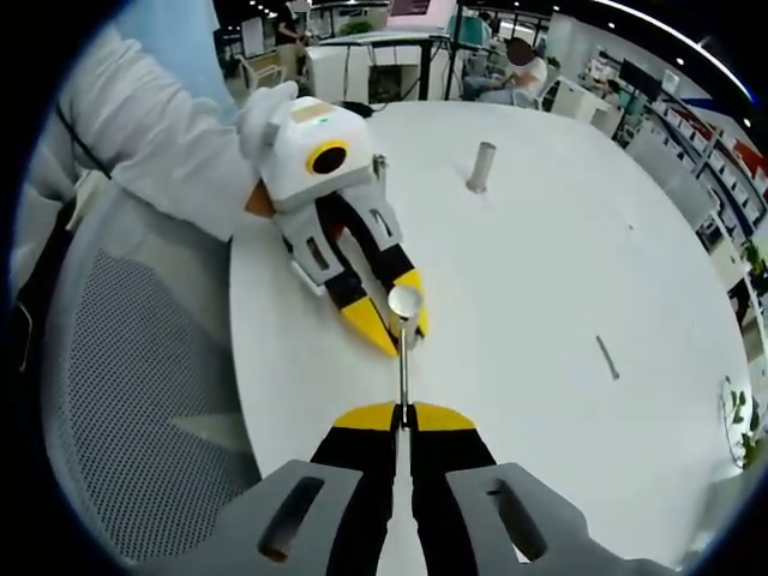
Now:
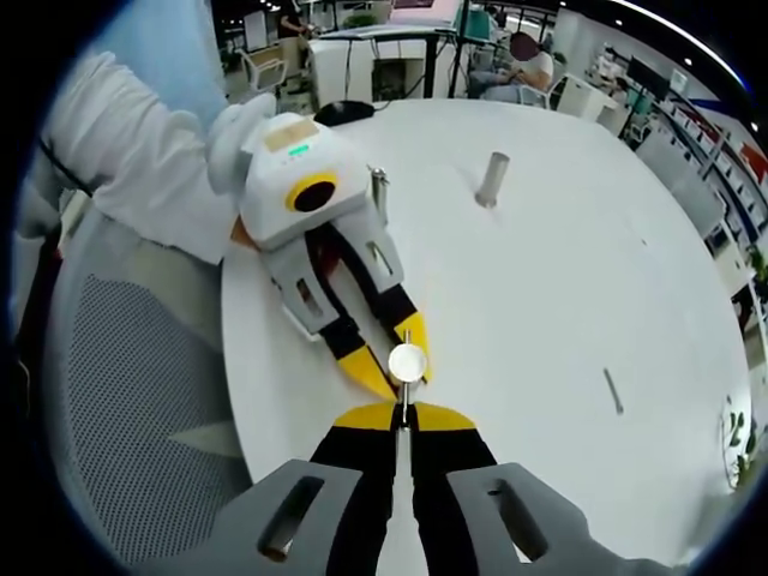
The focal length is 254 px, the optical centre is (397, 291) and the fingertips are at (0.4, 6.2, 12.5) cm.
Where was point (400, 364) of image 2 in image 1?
[399, 299]
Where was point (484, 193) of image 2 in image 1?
[474, 180]
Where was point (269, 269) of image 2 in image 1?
[282, 230]
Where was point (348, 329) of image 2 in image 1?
[351, 282]
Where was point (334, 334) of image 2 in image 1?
[338, 285]
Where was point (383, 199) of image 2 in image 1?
[383, 180]
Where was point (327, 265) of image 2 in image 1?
[333, 232]
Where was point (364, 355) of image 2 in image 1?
[365, 305]
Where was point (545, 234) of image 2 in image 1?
[532, 217]
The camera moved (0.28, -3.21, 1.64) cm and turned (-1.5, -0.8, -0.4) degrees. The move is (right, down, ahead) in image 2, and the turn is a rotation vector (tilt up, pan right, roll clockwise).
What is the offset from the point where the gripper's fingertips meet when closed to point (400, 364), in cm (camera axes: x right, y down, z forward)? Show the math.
Match in image 1: (399, 299)
Lens distortion: small
Corrected for the turn = (399, 299) rotated by (1.5, 0.8, 0.4) degrees = (403, 292)
Disparity in y = 292 − 364 = -72 px
Pixels from centre = 292 − 291 = 1 px
Depth = (focal length × move down − pixels from centre × move ahead) ÷ disparity = (254 × (-3.21) − 1 × 1.64) ÷ (-72) = (-815.34 − 1.64) ÷ (-72) = -816.98 ÷ (-72) = 11.3 cm
Right of the camera = (x − centre x) × depth ÷ focal length = (400 − 397) × 11.3 ÷ 254 = 0.1 cm
Down from the camera = (y − centre y) × depth ÷ focal length = (364 − 291) × 11.3 ÷ 254 = 3.2 cm
From the fingertips = (right, down, depth) − fingertips = (0.1, 3.2, 11.3) − (0.4, 6.2, 12.5) = (-0.3, -3.0, -1.2) cm
If I closed now, would that point be between the fingertips? no
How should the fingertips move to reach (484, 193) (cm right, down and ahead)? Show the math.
Match in image 1: (474, 180)
Lens distortion: too large to triangulate
Estimated depth ≈ 25.7 cm
Right of the camera ≈ 9.6 cm
Down from the camera ≈ -11.0 cm
From the fingertips = (right, down, depth) − fingertips = (9.6, -11.0, 25.7) − (0.4, 6.2, 12.5) = (9.2, -17.2, 13.2) cm
If I closed now, would that point be between the fingertips? no
